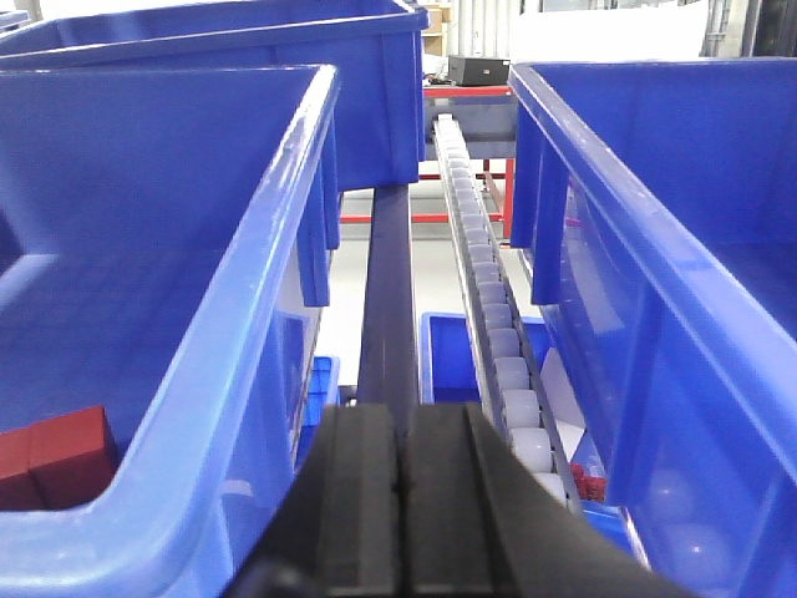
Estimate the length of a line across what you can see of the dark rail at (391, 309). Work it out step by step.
Physical span ≈ 3.9 cm
Endpoints: (364, 309), (414, 309)
Span in pixels = 414 - 364 = 50 px
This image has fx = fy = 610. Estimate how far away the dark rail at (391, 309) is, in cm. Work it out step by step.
Depth = focal length · physical span / span in pixels = 610 · 3.9 / 50 = 47.6 cm
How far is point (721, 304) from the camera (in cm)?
18.7
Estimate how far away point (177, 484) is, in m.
0.119
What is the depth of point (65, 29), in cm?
82.0
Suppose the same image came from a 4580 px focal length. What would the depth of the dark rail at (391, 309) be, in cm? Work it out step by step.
Depth = focal length · physical span / span in pixels = 4580 · 3.9 / 50 = 357.2 cm
